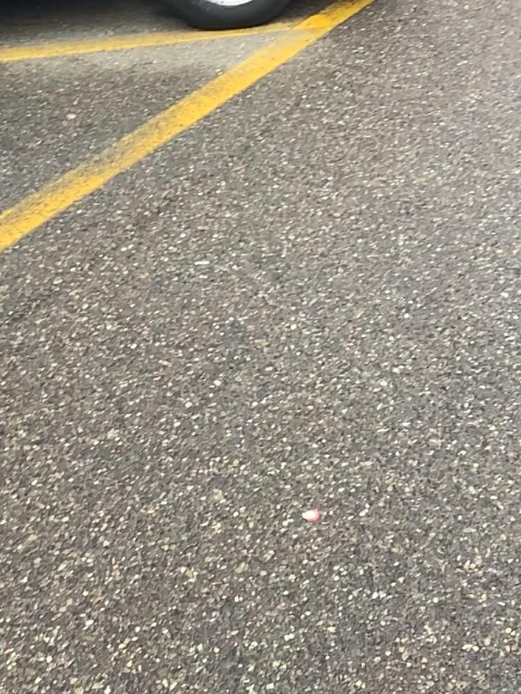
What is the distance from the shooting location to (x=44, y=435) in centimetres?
249

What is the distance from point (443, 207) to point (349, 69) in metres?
1.19

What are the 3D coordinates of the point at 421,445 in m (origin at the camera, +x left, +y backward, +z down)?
(-0.33, -2.44, 0.21)

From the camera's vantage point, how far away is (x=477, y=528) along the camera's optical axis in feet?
7.26

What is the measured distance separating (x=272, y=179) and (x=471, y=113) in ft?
2.76

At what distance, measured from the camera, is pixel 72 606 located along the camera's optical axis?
205 centimetres

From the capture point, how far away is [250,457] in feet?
7.92

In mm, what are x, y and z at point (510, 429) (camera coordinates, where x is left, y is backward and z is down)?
(-528, -2479, 174)

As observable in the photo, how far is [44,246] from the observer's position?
3247mm

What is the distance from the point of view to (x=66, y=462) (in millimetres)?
2405

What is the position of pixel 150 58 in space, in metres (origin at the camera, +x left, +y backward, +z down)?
(0.42, -4.54, -1.11)

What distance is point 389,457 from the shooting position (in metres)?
2.41

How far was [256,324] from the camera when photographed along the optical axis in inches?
113

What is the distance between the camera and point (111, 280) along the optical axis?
10.1ft
